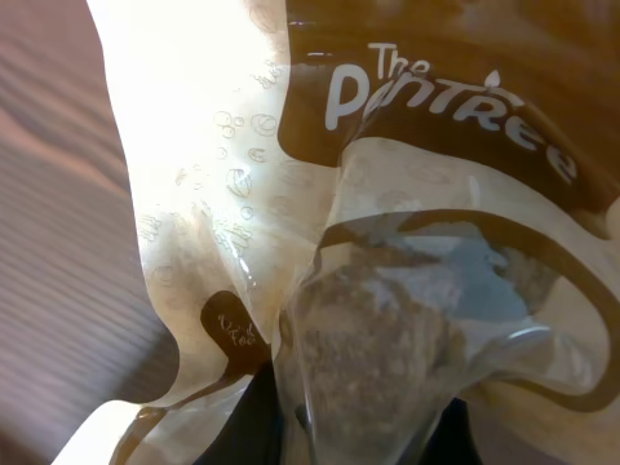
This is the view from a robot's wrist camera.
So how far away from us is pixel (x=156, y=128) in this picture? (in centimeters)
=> 14.8 cm.
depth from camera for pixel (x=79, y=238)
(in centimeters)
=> 14.8 cm.
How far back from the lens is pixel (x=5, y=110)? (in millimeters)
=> 150 mm.
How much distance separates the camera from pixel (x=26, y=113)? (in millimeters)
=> 151 mm.
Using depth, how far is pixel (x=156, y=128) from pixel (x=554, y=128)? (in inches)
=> 5.7 in.
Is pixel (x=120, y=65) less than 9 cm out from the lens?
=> Nope.
